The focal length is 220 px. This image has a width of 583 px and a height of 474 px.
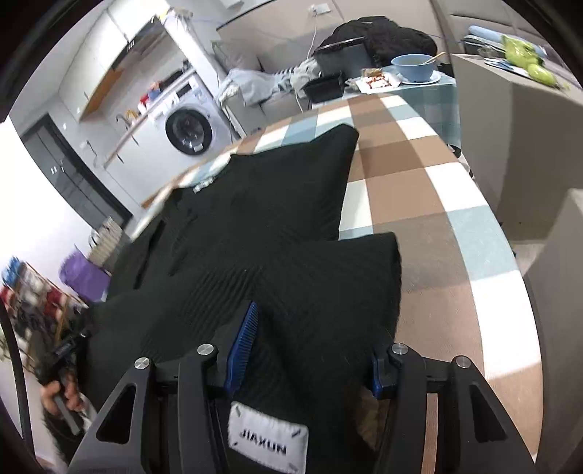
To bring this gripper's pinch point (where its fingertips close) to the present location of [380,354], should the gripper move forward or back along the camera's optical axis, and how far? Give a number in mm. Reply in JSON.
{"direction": "back", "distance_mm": 51}

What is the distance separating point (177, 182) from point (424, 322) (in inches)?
30.50

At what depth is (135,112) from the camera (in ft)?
6.988

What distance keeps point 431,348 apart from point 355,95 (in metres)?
1.005

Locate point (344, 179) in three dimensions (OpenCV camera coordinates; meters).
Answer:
(0.050, -0.082, 0.248)

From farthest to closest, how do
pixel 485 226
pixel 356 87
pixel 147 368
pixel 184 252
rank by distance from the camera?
pixel 356 87, pixel 184 252, pixel 485 226, pixel 147 368

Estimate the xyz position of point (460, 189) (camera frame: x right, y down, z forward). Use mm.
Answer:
(158, -61, 176)

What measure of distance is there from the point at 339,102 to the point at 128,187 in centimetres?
365.6

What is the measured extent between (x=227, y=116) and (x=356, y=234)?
86.94 inches

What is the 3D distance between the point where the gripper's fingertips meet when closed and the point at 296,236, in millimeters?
103

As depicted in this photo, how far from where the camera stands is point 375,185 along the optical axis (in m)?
0.231

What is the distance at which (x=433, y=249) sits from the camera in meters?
0.158

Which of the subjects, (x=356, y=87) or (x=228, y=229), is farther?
(x=356, y=87)

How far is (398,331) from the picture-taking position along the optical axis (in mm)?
137

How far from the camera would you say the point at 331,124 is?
1.284 ft

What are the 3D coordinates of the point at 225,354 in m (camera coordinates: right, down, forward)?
(-0.030, 0.041, 0.078)

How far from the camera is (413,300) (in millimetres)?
144

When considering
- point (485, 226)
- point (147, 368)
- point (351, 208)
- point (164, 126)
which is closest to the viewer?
point (147, 368)

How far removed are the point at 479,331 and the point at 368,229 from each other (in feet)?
0.434

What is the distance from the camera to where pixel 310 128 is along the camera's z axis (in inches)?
16.48

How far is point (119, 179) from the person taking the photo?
258.8 centimetres

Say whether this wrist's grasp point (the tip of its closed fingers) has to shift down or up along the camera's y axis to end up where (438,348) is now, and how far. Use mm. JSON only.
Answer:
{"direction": "down", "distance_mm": 27}

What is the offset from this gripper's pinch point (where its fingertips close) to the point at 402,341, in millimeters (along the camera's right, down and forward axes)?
(67, 24, 2)

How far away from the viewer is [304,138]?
400 millimetres

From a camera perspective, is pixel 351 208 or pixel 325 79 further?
pixel 325 79

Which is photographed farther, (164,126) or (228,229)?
(164,126)

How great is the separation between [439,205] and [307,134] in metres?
0.317
